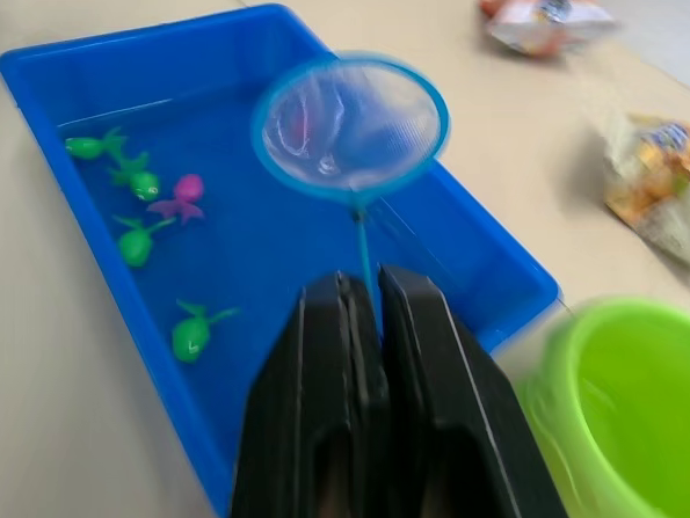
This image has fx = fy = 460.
[request] What distance is point (x=673, y=314) from the camera at?
[reply] I'd estimate 20.1 centimeters.
[request] Quick one: depth of point (x=423, y=281)?
[reply] It's 7.9 centimeters away.
[request] From where this photo was taken, how far away is point (x=313, y=49)?
[reply] Close to 31.4 centimeters.
